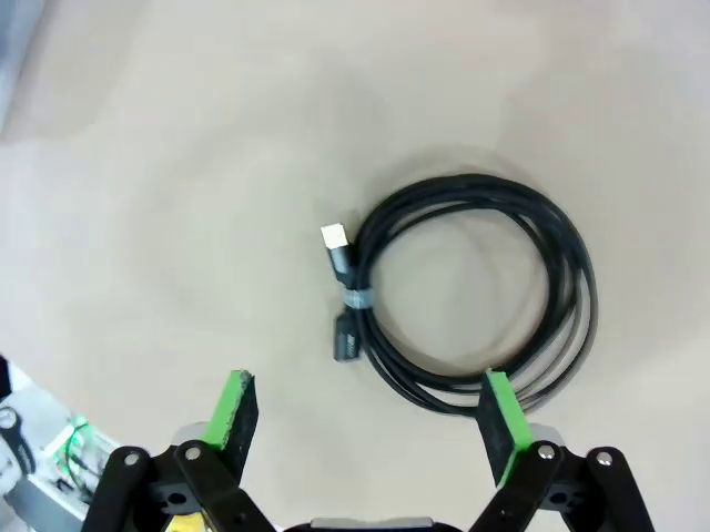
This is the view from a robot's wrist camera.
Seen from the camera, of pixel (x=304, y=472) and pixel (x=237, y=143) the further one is pixel (x=304, y=472).
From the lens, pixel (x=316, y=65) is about 217 mm away.
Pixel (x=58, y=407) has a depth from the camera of 516 mm.
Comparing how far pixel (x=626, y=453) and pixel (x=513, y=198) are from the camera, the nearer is pixel (x=513, y=198).
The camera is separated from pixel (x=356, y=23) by 206 mm.
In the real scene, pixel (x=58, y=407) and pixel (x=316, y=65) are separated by 663 mm, point to point.
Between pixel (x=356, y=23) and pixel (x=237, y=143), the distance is 105 mm.
